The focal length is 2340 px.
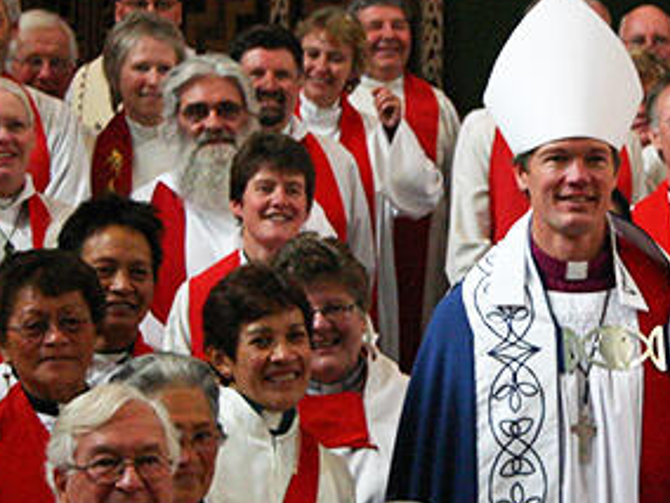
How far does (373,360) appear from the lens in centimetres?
562

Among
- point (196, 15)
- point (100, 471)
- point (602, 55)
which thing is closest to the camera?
point (100, 471)

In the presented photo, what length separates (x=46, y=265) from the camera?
16.5 feet

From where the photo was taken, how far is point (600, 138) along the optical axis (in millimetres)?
4844

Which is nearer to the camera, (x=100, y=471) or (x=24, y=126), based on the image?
(x=100, y=471)

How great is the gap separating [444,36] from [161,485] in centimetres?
1003

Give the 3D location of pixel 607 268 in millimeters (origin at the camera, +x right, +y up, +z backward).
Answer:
(565, -34, -4832)

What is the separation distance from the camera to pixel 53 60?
26.3 feet

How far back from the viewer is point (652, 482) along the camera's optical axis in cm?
473

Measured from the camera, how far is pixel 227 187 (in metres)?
6.41

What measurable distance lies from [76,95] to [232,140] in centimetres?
224

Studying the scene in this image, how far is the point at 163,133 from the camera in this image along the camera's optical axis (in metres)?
6.97

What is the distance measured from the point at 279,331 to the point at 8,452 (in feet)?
1.98

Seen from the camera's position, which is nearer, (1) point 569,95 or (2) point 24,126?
(1) point 569,95

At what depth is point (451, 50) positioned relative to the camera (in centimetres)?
1411

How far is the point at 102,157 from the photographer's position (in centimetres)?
752

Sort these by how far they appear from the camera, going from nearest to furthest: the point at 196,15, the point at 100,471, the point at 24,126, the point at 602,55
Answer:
the point at 100,471 → the point at 602,55 → the point at 24,126 → the point at 196,15

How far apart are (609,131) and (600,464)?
0.70 meters

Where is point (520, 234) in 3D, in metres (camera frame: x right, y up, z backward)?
(0.39, 0.03, -4.88)

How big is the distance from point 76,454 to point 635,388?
1204 mm

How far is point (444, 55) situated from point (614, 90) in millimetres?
9227

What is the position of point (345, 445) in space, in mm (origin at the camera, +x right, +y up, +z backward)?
(24, -434, -5267)
